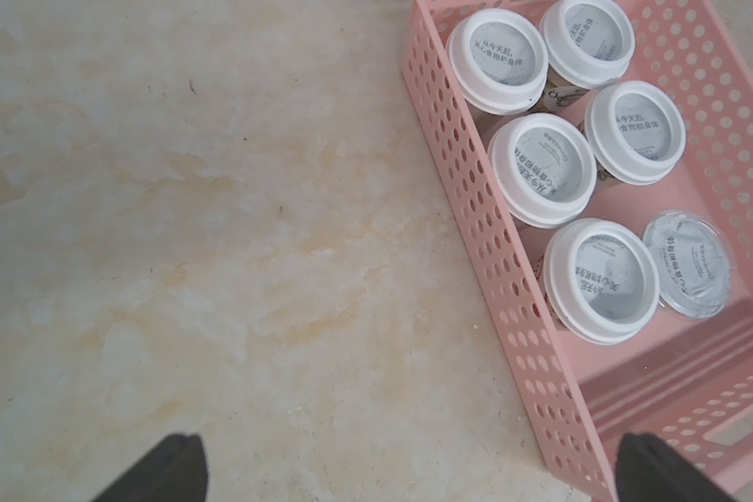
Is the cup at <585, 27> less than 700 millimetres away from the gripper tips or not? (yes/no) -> yes
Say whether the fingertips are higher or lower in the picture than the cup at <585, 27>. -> lower
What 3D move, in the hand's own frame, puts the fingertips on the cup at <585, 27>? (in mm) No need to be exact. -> 140 to the right; 42 up; 276 forward
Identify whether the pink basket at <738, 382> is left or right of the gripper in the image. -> right
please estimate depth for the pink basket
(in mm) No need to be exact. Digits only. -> 326
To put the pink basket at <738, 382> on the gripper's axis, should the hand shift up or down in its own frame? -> down
